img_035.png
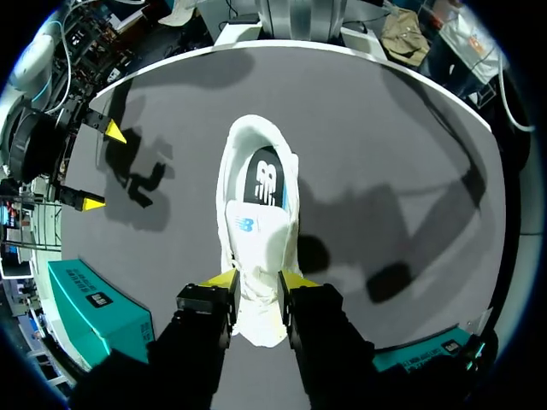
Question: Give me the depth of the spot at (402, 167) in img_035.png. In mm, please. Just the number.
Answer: 241

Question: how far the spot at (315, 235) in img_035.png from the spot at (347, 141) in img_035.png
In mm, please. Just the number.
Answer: 157

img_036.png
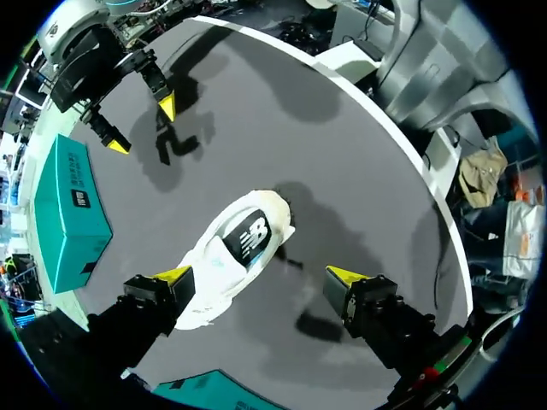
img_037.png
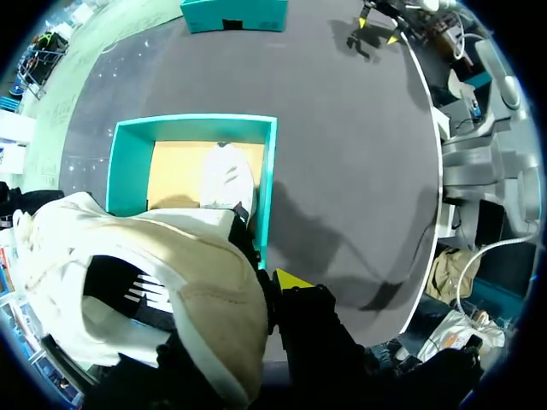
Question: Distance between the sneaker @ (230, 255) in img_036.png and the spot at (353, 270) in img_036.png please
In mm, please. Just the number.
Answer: 217

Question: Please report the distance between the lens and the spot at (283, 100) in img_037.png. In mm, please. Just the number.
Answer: 381

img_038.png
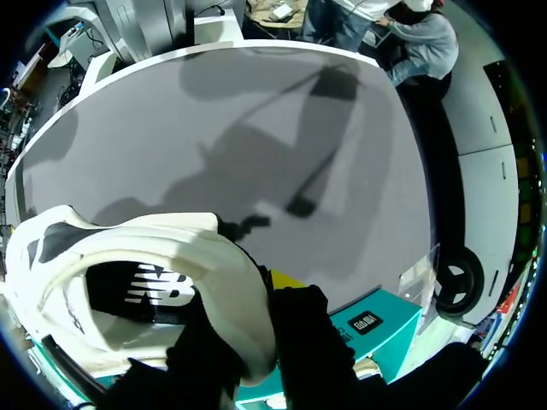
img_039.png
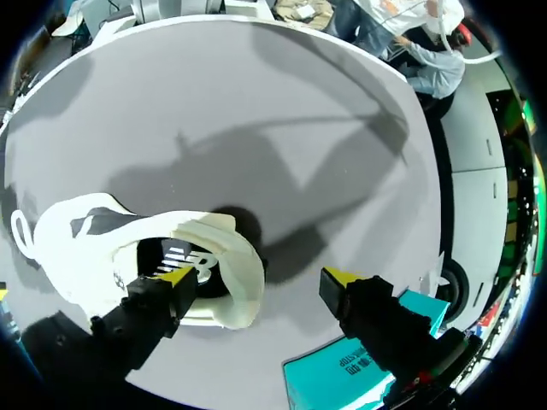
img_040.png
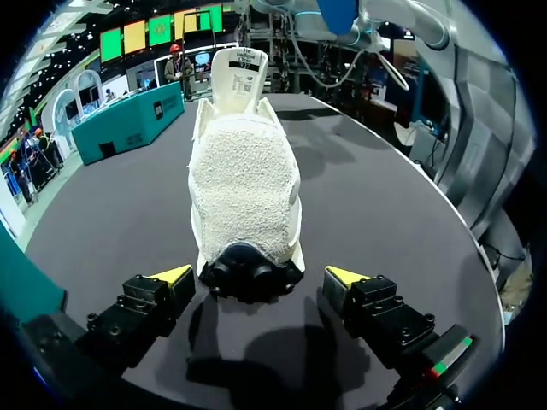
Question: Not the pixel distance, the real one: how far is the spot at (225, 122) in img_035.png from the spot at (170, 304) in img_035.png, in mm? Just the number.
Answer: 348

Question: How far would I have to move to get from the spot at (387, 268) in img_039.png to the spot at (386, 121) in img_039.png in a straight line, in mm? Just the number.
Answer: 312

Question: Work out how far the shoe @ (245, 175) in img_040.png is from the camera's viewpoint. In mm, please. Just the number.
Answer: 101

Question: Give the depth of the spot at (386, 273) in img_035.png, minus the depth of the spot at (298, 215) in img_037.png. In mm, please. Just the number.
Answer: -169

